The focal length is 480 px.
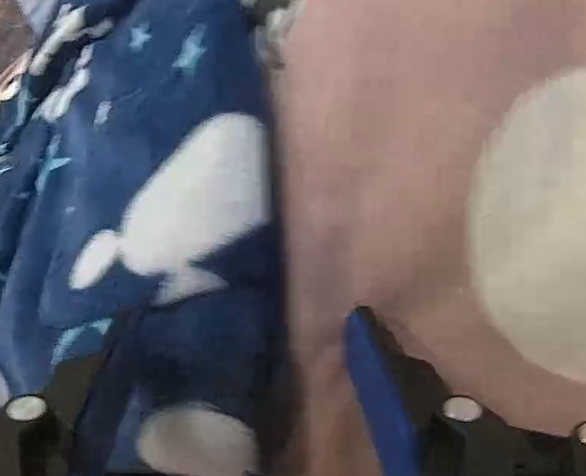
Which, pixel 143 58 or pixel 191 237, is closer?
pixel 191 237

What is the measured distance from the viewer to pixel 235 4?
0.599ft

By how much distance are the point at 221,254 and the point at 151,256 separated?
0.084 ft

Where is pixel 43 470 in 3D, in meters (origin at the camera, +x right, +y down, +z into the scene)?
(-0.039, 0.039, 0.062)

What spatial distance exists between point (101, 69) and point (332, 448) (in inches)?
10.93

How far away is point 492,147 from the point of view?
3.93 inches

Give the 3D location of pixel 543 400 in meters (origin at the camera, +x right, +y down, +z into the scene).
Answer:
(0.049, 0.032, 0.079)

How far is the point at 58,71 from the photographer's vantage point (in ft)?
1.257

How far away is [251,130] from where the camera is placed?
0.460 feet

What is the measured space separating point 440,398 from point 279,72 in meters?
0.123

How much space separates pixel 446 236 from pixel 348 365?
0.036m

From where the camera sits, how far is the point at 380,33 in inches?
5.25

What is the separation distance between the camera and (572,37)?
3.57 inches

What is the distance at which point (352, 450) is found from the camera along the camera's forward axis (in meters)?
0.100

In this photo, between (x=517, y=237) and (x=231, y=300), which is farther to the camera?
(x=231, y=300)

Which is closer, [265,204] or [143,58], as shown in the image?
[265,204]

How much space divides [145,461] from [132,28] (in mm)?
266

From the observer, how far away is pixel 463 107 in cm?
10.8

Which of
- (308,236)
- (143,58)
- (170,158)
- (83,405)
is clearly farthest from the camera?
(143,58)

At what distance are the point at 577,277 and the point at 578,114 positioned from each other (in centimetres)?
3.5

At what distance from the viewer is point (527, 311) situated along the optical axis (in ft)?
0.282

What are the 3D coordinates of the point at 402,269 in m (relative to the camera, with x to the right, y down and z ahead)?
(0.025, 0.007, 0.107)

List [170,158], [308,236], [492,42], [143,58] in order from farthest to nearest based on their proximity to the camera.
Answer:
1. [143,58]
2. [170,158]
3. [308,236]
4. [492,42]
